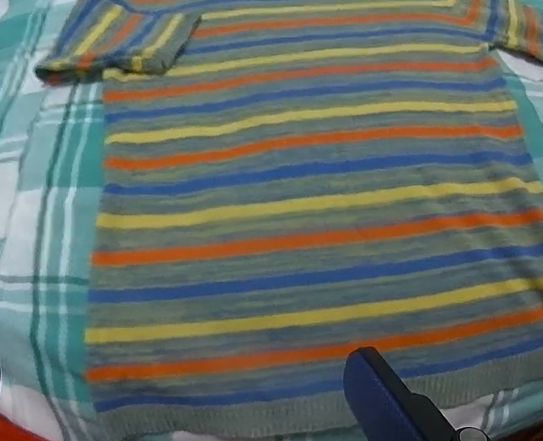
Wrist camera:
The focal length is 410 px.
measured depth of the teal checked bedspread @ [14, 161] = 0.317 meters
measured depth of pixel [143, 90] = 0.356 meters
measured depth of pixel [409, 211] = 0.288 meters
